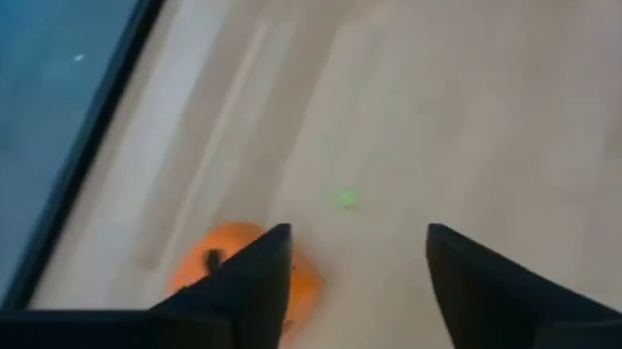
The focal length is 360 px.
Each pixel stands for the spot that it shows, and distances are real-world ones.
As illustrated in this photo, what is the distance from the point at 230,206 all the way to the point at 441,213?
0.189 m

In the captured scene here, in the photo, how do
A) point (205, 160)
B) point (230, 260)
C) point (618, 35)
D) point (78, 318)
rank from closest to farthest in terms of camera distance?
point (78, 318) → point (230, 260) → point (618, 35) → point (205, 160)

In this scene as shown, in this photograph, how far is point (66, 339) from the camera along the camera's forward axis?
38mm

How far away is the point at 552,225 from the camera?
0.833 ft

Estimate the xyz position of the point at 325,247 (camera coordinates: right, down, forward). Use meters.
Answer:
(0.012, 0.062, 0.305)

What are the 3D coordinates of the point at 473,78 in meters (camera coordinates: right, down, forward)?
(0.137, -0.081, 0.298)

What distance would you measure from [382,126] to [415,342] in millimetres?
176

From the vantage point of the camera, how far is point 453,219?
0.908 ft

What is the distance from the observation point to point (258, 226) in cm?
30.2

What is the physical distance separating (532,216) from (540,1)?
0.597ft

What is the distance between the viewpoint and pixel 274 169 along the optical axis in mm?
338

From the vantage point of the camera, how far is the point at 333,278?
11.67 inches

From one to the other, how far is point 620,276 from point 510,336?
245 millimetres

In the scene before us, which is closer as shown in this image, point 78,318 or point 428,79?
point 78,318

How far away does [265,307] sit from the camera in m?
0.077

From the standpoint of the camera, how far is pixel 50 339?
0.124 feet

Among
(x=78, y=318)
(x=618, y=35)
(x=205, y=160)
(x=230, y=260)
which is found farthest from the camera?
(x=205, y=160)

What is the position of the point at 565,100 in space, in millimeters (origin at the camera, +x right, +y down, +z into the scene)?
(197, -57, 271)

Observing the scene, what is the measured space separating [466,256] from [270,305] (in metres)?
0.046

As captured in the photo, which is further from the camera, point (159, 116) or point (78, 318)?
point (159, 116)

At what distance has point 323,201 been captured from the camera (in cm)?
31.5

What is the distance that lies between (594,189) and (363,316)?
0.639ft

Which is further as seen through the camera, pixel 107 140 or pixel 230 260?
pixel 107 140
